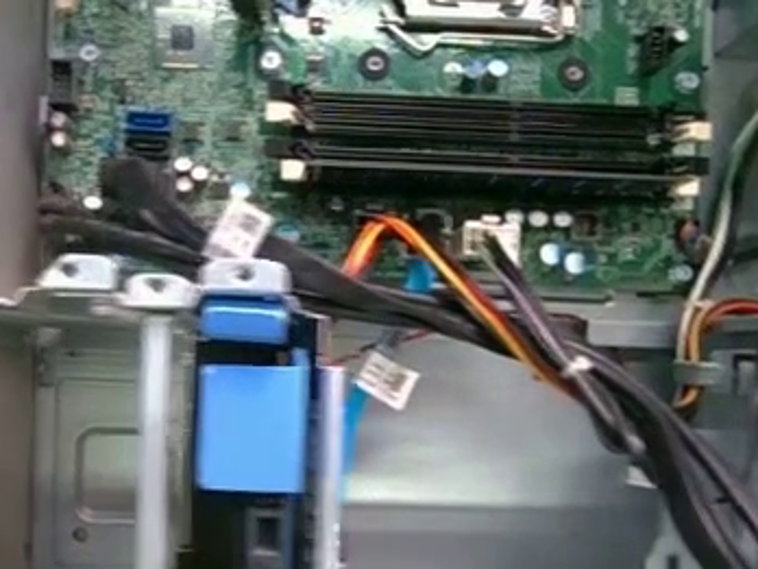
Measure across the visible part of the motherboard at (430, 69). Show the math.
True span ≈ 24.3 cm
Edge pixels: (51, 69), (702, 69)
Span in the image = 702 − 51 = 651 px
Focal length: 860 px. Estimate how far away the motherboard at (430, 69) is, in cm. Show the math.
Depth = focal length × true span / span in the image = 860 × 24.3 / 651 = 32.1 cm
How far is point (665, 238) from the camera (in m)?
0.326
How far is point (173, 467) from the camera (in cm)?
18.4
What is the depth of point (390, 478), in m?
0.341
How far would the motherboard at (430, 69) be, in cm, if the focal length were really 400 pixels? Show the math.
Depth = focal length × true span / span in the image = 400 × 24.3 / 651 = 14.9 cm
